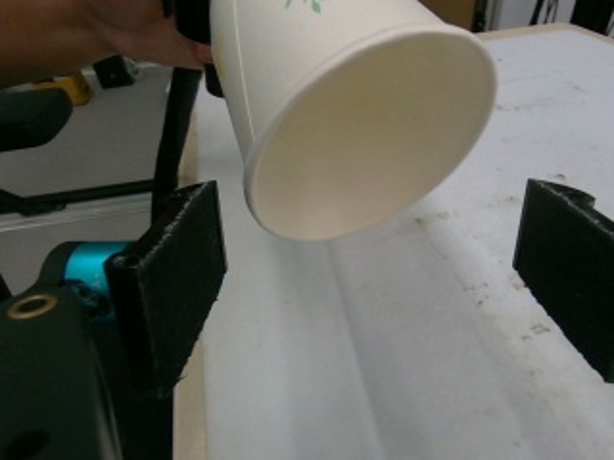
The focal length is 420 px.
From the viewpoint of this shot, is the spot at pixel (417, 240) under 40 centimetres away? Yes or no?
yes
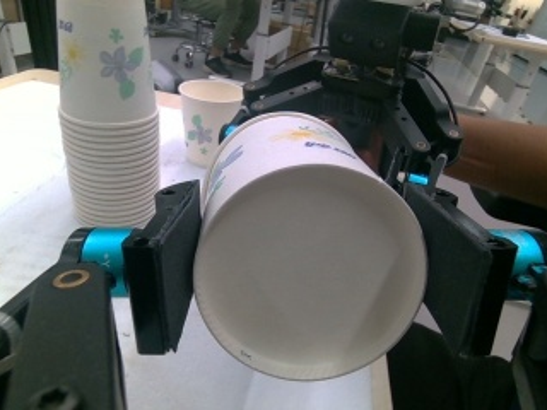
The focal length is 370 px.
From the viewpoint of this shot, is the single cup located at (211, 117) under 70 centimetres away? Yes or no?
yes
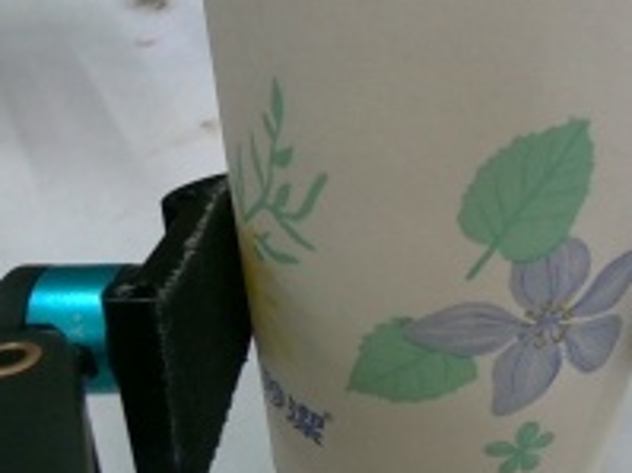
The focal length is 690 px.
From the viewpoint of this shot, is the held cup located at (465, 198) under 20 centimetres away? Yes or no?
yes
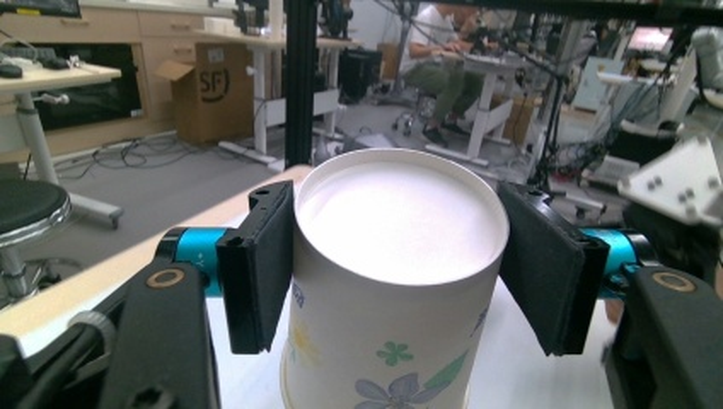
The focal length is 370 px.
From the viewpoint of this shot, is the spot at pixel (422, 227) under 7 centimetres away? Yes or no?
no
